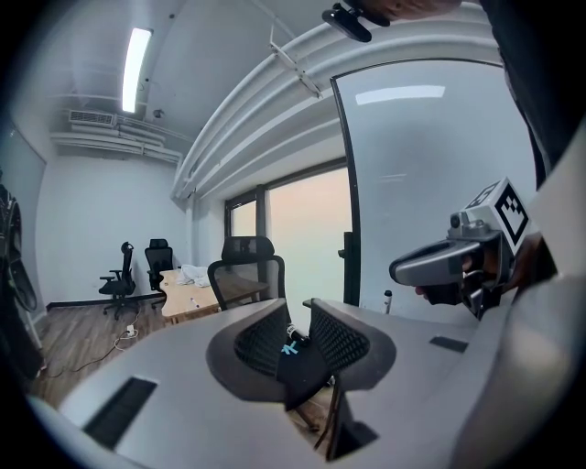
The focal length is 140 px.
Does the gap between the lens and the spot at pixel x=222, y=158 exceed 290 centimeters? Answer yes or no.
no
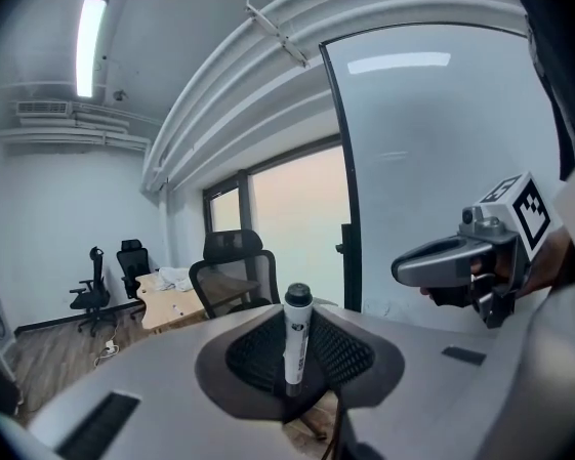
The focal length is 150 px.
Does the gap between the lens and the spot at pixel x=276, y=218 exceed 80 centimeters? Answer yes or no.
yes
